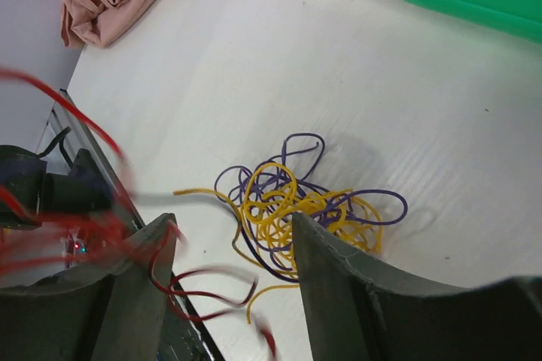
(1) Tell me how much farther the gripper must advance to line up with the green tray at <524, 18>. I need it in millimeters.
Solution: 63 mm
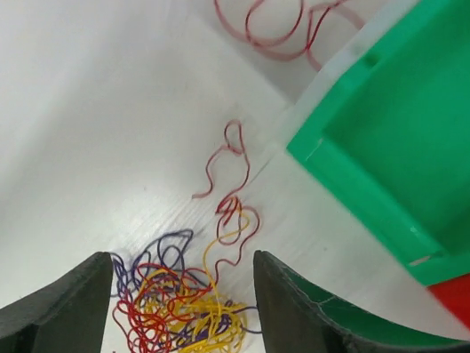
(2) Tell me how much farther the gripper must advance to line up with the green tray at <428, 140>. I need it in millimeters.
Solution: 117 mm
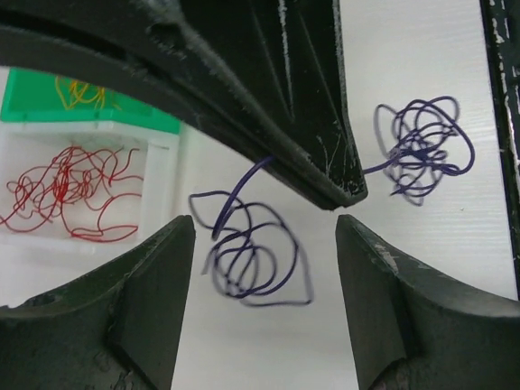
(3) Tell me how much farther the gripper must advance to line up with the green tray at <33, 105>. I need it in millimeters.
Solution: 242 mm
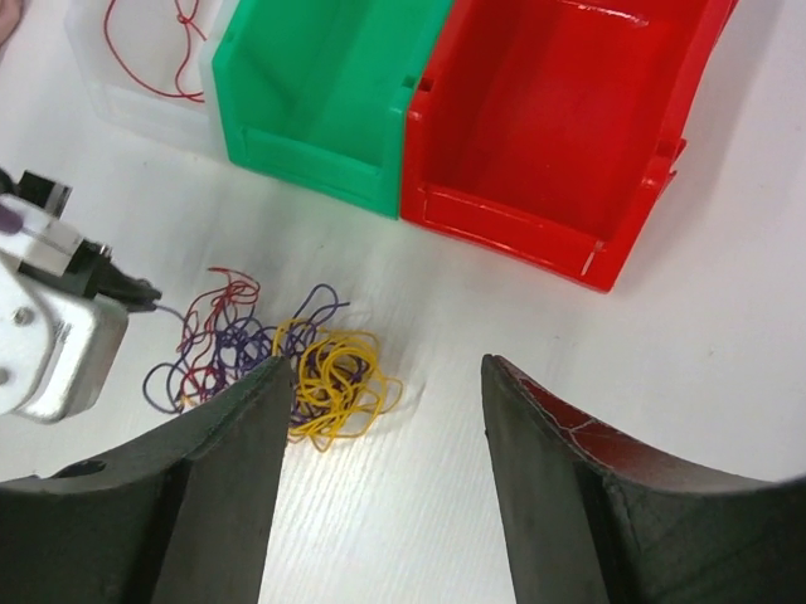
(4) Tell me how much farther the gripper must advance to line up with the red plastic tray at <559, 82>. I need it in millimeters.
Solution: 230 mm
